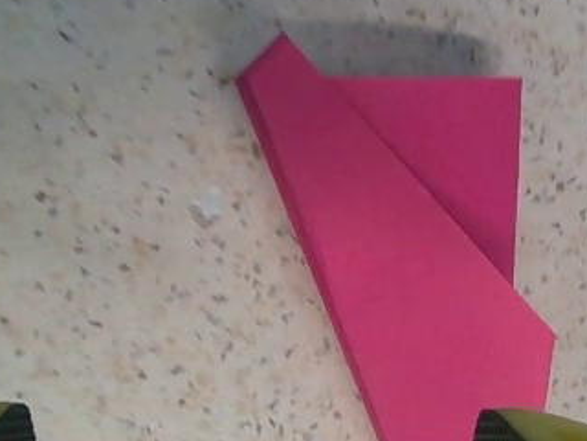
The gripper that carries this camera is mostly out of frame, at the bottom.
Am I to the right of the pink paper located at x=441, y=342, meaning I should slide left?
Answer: no
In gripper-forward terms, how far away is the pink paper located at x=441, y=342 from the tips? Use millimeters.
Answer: Around 80 mm to go.
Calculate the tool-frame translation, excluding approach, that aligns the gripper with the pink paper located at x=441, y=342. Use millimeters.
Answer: It's 49 mm to the right and 51 mm down.
